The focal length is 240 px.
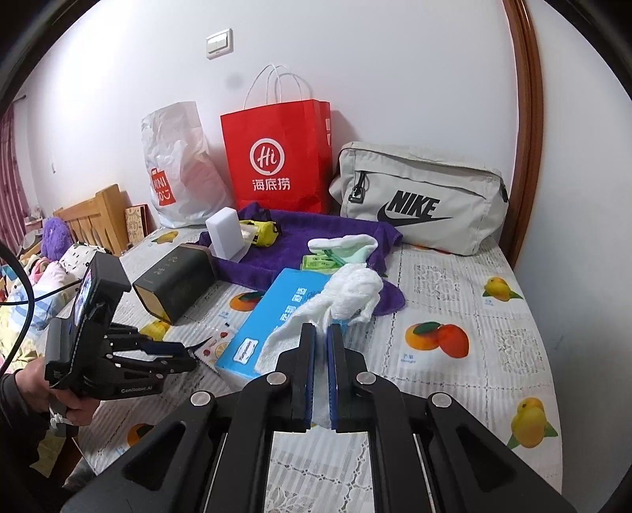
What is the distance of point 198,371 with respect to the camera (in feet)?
0.783

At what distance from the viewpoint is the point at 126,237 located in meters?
0.847

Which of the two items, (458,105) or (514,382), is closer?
(514,382)

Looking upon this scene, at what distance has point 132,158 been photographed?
69.4 cm

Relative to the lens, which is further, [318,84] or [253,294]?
[318,84]

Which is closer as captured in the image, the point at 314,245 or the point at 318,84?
the point at 314,245

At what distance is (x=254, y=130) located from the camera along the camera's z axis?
1.483 ft

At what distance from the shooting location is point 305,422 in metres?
0.060

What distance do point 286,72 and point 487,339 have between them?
685mm

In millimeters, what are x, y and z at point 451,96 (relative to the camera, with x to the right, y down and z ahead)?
(305, -403, 400)

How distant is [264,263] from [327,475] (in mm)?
334

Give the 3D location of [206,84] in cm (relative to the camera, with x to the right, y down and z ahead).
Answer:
(-33.4, -53.8, 50.0)

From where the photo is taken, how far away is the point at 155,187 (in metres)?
0.503

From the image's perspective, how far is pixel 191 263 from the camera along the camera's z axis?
32.5cm

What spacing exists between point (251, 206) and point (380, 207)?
0.291 meters

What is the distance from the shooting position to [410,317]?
0.295 meters

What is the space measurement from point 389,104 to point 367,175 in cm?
21.6

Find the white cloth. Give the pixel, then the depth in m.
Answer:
(348, 288), 0.122 m
